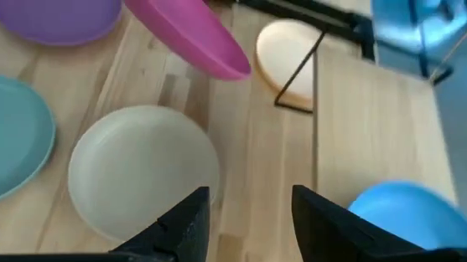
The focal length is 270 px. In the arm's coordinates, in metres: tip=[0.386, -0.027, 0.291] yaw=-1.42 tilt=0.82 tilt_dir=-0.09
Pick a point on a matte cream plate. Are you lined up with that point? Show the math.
Matte cream plate: pixel (144, 160)
Spot straight below the gripper: (179, 252)
Offset right in the image ~ -0.061 m
Offset up in the image ~ 0.129 m
Image right, in the arm's axes = (cos(yaw), sin(yaw)) = (cos(-1.42), sin(-1.42)) = (0.150, -0.989)
Image up, in the arm's axes = (-sin(yaw), cos(yaw)) = (0.989, 0.150)
Move = offset right * image right + offset up * image up = -0.061 * (0.150, -0.989) + 0.129 * (0.989, 0.150) = (0.118, 0.080) m
New position = tip + move = (0.386, -0.027) + (0.118, 0.080) = (0.504, 0.053) m
Distance to move = sqrt(0.118**2 + 0.080**2) = 0.143 m
Lined up (within 0.02 m)? 0.143 >= 0.02, so no
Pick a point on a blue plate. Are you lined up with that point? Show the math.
Blue plate: pixel (2, 116)
Spot straight below the gripper: (179, 252)
Offset right in the image ~ -0.259 m
Offset up in the image ~ 0.170 m
Image right, in the arm's axes = (cos(yaw), sin(yaw)) = (cos(-1.42), sin(-1.42)) = (0.150, -0.989)
Image up, in the arm's axes = (-sin(yaw), cos(yaw)) = (0.989, 0.150)
Move = offset right * image right + offset up * image up = -0.259 * (0.150, -0.989) + 0.170 * (0.989, 0.150) = (0.129, 0.282) m
New position = tip + move = (0.386, -0.027) + (0.129, 0.282) = (0.515, 0.255) m
Distance to move = sqrt(0.129**2 + 0.282**2) = 0.310 m
Lined up (within 0.02 m)? 0.310 >= 0.02, so no
